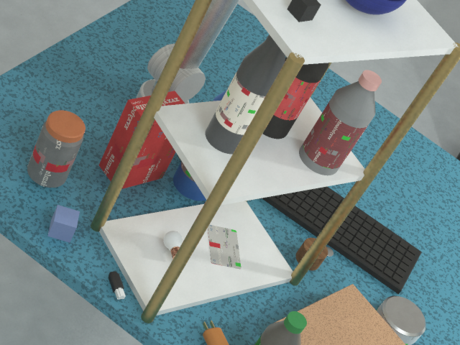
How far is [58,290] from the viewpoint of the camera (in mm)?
2481

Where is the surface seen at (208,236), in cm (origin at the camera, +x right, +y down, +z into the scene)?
(-3.6, 10.8, 164.7)

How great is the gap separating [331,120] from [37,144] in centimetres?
48.0

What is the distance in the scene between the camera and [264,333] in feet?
4.630

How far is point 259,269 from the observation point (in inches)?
64.67

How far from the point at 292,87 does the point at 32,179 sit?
466 mm

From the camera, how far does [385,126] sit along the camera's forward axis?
2.120m

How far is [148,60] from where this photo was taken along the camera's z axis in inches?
76.54

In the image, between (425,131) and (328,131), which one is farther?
(425,131)

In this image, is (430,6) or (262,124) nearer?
(262,124)

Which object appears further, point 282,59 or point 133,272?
point 133,272

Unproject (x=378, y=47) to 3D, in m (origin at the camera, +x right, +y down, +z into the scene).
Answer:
(0.190, -0.159, 1.251)

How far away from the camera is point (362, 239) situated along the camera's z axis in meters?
1.796

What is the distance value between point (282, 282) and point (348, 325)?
0.138m

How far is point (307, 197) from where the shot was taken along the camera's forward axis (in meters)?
1.817

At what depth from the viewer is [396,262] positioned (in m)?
1.789

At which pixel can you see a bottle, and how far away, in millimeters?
(341,125), 1393 millimeters

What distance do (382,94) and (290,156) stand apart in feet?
7.741
